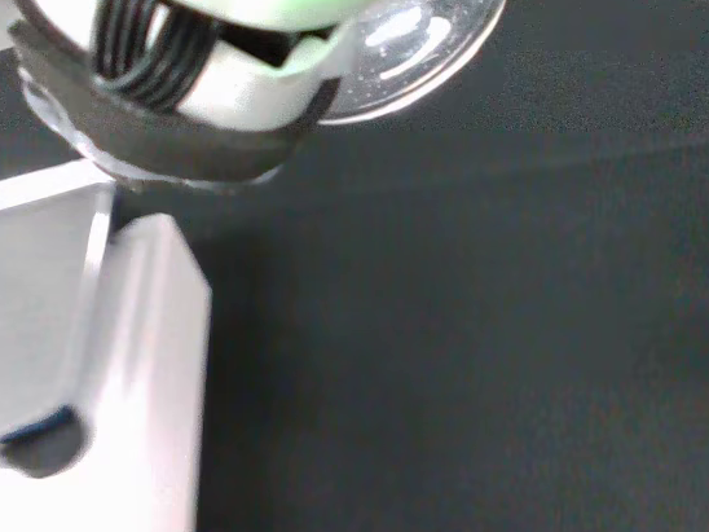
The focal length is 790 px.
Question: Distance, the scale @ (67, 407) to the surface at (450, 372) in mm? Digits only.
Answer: 147

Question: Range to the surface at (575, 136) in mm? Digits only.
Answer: 424

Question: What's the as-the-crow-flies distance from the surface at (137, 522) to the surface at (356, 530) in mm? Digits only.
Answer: 77

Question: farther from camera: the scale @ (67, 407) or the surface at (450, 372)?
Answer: surface at (450, 372)

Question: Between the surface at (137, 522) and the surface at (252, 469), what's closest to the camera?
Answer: surface at (137, 522)

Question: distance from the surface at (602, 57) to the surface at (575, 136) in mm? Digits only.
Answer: 87

